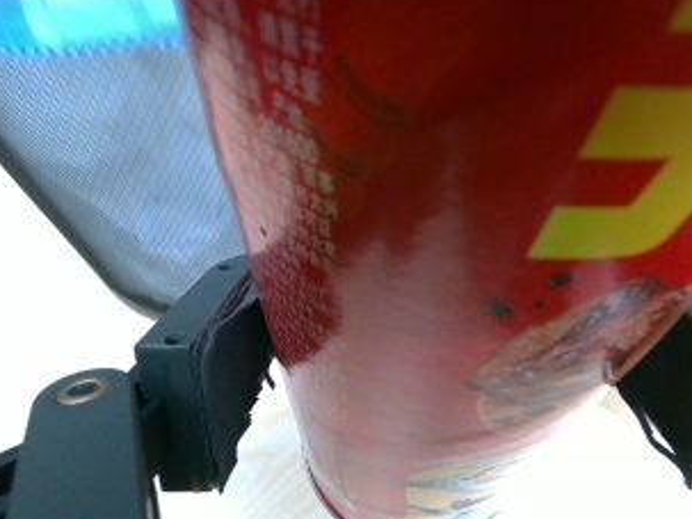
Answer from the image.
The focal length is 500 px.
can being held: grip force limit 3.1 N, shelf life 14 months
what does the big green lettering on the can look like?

The big lettering is yellow, not green.

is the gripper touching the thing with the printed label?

Yes, it looks gripped.

What's the camera depth reading for the red chip can located at (x=460, y=216), in mm?

43 mm

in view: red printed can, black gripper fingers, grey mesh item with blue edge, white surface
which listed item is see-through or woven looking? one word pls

Mesh

which one closer to camera, the spot at (x=85, y=101) or the spot at (x=565, y=478)?

the spot at (x=85, y=101)

Looking at this photo, what's the depth of the spot at (x=172, y=220), in mm?

241 mm

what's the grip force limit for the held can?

3.1 N

